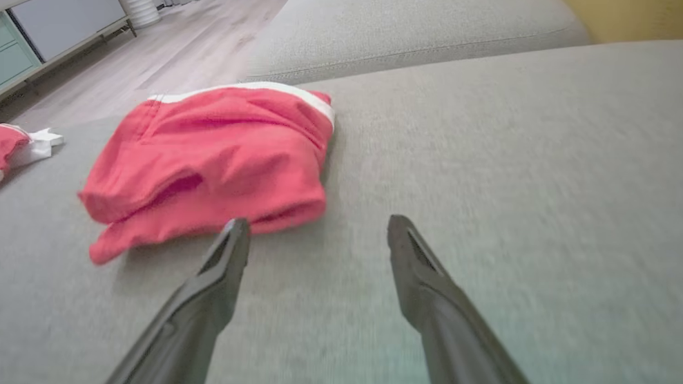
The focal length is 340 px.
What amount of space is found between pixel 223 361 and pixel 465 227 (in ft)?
0.45

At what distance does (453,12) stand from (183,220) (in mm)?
518

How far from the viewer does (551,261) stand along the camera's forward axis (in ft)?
0.54

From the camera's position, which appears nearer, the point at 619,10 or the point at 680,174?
the point at 680,174

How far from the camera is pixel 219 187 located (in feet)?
0.54

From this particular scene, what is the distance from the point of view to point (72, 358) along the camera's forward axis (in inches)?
6.39

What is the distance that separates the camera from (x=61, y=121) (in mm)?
1537

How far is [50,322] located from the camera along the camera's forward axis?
17.9 cm

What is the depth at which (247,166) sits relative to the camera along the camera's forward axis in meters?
0.16

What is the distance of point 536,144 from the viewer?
0.743 ft

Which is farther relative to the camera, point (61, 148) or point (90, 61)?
point (90, 61)

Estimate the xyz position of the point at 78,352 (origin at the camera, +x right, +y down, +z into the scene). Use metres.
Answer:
(-0.139, 0.085, 0.164)

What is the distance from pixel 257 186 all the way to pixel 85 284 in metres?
0.13

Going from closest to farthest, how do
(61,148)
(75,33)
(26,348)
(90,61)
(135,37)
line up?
(26,348), (61,148), (75,33), (90,61), (135,37)

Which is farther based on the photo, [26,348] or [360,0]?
[360,0]

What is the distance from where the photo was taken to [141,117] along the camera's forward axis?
0.831ft

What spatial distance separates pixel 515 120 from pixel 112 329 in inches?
11.25

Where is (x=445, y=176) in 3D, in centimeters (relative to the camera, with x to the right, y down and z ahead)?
(6.3, -0.9, 21.4)

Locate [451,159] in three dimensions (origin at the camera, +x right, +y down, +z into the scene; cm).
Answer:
(7.1, -2.1, 22.6)

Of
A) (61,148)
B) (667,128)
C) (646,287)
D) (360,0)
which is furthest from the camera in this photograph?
(360,0)

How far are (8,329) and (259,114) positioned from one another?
20.1cm

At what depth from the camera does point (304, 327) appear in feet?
0.51

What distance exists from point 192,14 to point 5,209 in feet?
10.31
